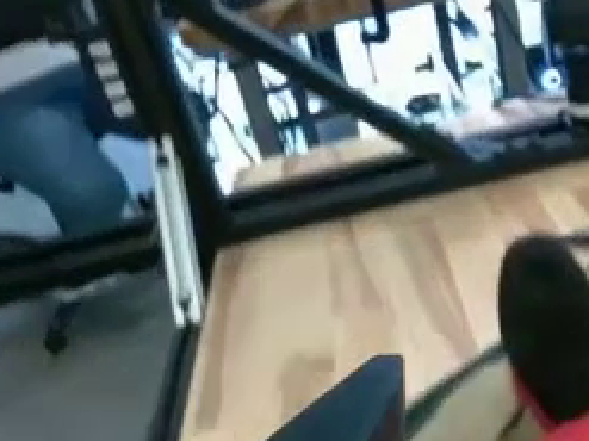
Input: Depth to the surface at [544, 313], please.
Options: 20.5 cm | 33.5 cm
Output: 20.5 cm
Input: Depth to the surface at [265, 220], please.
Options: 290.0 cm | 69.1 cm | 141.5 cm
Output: 69.1 cm
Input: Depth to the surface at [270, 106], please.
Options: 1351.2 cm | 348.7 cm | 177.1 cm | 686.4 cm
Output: 177.1 cm
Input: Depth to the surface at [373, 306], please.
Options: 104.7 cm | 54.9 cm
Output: 54.9 cm
